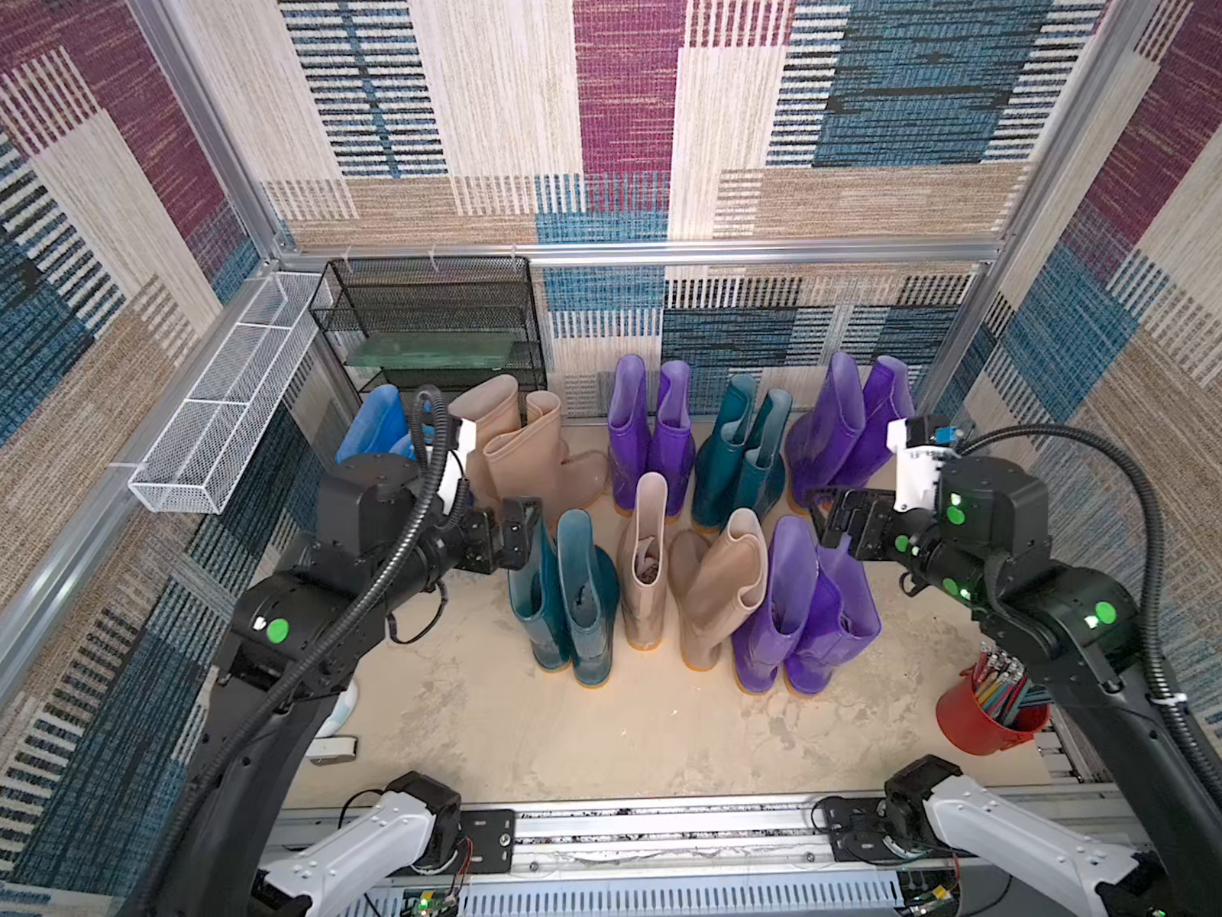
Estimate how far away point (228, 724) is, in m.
0.370
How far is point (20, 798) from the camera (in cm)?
54.4
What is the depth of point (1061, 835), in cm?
52.5
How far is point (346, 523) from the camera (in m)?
0.399
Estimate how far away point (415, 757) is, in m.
0.820
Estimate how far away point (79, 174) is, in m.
0.614
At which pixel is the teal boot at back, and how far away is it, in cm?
(720, 451), 85.0 cm
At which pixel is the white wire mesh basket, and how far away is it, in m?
(205, 446), 0.735 m
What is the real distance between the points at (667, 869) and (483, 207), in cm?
98.0
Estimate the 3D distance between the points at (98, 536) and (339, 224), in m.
0.573
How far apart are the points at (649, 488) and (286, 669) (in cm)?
51.2
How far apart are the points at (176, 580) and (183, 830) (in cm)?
49.5
